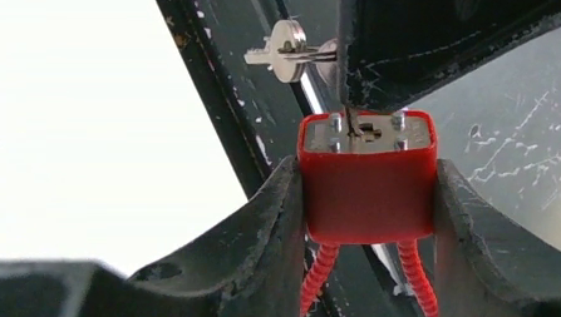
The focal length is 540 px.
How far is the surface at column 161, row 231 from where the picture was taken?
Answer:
About 0.386 m
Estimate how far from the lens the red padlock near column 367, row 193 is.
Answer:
About 0.129 m
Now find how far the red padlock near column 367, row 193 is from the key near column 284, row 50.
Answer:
About 0.040 m
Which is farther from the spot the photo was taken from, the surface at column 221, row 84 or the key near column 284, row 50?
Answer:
The surface at column 221, row 84
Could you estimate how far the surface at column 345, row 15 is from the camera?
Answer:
About 0.099 m
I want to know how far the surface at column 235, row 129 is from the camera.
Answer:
About 0.400 m
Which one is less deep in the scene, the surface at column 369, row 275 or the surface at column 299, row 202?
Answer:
The surface at column 299, row 202
